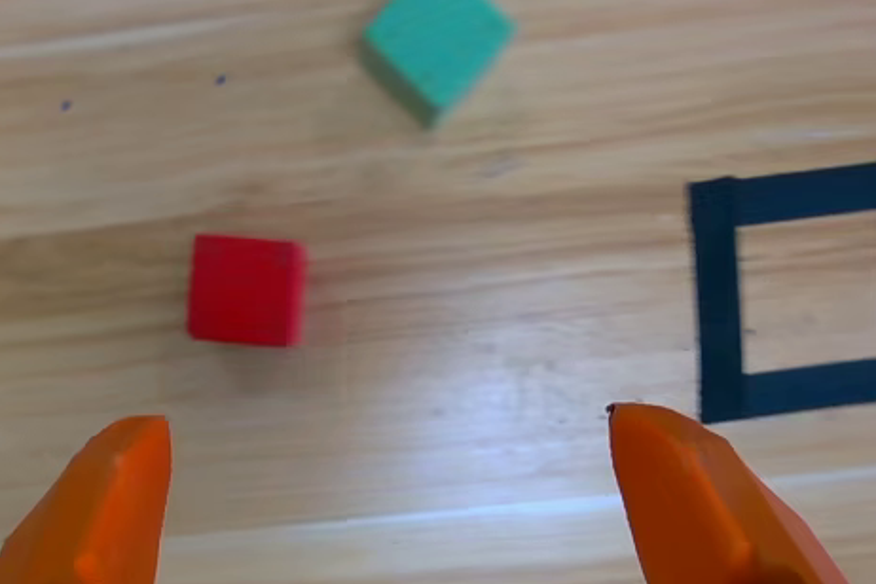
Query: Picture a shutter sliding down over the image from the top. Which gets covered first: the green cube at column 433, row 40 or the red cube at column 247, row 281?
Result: the green cube
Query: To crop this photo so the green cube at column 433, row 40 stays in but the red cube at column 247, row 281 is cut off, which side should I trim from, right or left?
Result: left
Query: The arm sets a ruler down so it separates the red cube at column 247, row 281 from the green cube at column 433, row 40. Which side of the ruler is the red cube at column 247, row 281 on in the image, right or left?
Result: left
